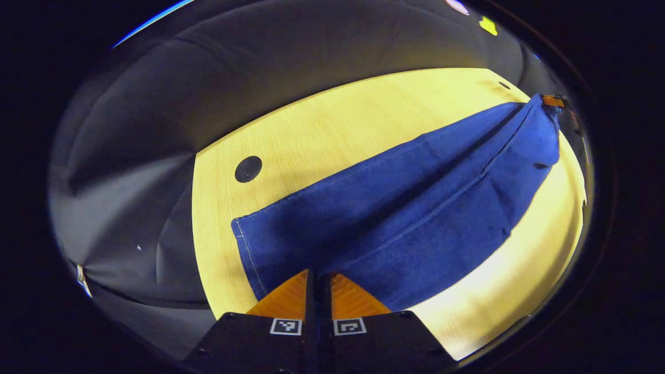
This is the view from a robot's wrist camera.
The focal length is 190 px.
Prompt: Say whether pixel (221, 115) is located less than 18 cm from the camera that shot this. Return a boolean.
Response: False

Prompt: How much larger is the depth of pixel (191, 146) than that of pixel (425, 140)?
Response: About 4.6 cm.

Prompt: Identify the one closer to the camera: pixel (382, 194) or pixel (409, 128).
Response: Pixel (382, 194).

